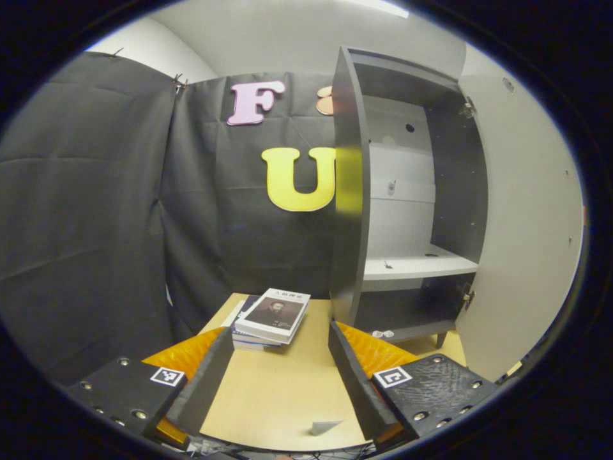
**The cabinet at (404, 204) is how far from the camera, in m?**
roughly 0.304 m

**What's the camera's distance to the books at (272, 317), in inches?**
roughly 10.1 in

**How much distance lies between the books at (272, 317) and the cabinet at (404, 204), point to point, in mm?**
roughly 278 mm

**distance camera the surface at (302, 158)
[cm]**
roughly 40.0 cm

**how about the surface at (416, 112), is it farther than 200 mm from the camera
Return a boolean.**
true

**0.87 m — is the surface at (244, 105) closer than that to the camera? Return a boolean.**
true

